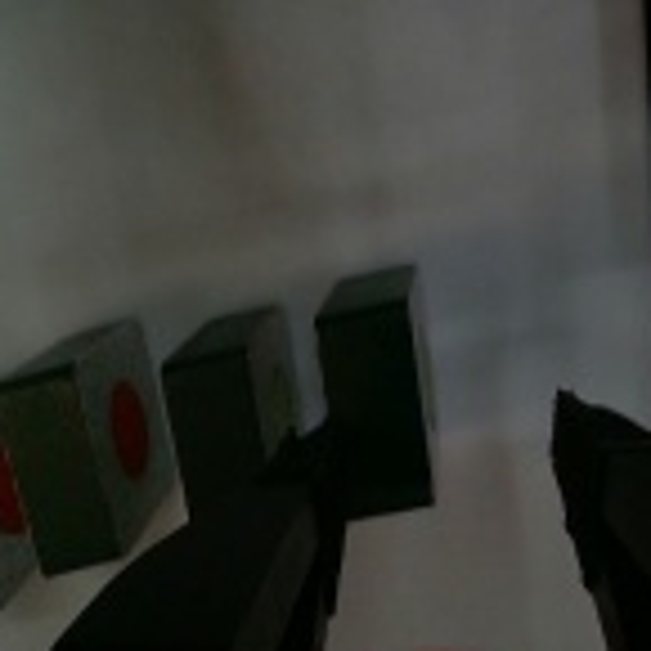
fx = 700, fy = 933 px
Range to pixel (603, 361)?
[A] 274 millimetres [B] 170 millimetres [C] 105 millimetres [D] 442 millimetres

B

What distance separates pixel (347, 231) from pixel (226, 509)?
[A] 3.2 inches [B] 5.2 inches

A

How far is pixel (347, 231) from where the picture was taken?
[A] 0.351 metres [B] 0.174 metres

B

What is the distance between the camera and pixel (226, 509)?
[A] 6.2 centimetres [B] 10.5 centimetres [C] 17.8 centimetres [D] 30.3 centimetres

B

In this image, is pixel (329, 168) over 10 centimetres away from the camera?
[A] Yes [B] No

A

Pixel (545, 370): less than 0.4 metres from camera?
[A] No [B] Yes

B

